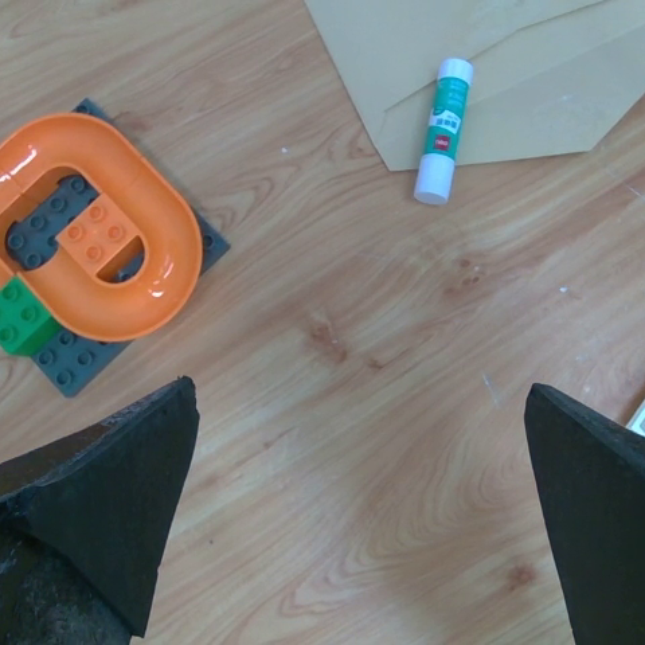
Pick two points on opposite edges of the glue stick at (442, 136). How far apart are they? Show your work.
Actual span ≈ 8.5 cm
Opposite edges: (430, 203), (457, 59)
Span in pixels = √((457 - 430)² + (203 - 59)²) = 147 px
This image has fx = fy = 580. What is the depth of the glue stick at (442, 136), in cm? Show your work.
Depth = focal length × actual span / span in pixels = 580 × 8.5 / 147 = 33.5 cm
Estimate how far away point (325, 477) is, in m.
0.328
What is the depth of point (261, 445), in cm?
33.1
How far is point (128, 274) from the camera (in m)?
0.329
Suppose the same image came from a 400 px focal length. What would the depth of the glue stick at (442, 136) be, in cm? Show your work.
Depth = focal length × actual span / span in pixels = 400 × 8.5 / 147 = 23.1 cm
